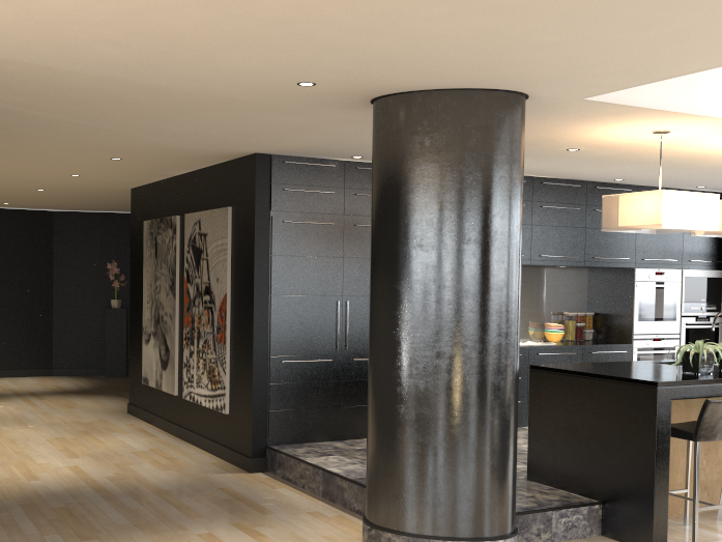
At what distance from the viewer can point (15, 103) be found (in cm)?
564

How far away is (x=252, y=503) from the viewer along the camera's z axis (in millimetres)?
6684

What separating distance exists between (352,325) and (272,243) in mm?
1075

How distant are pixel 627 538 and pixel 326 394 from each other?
3.03 metres

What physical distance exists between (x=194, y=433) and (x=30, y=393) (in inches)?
187

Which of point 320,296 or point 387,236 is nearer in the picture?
point 387,236

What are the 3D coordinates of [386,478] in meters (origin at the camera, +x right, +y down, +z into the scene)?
(0.15, 1.20, 5.28)

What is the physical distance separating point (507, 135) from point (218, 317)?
3.99m

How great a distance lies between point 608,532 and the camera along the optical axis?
605 centimetres

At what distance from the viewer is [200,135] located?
22.5 feet

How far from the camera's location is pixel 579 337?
33.9 feet

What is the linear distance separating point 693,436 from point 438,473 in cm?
183

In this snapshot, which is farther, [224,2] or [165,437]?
[165,437]

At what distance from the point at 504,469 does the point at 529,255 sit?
4.33m

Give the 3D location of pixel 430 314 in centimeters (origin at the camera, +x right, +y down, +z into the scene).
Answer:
(39, 25, 518)

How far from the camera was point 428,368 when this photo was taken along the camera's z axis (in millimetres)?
5176

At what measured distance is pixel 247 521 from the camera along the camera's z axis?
616 cm

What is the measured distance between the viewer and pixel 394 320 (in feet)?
17.3

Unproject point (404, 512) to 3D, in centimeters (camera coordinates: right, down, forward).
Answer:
(25, 138, 521)

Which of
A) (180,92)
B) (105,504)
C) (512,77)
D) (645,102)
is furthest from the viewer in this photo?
(105,504)

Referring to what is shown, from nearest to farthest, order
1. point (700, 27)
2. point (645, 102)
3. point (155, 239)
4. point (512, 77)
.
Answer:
point (700, 27), point (512, 77), point (645, 102), point (155, 239)

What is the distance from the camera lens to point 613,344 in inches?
387
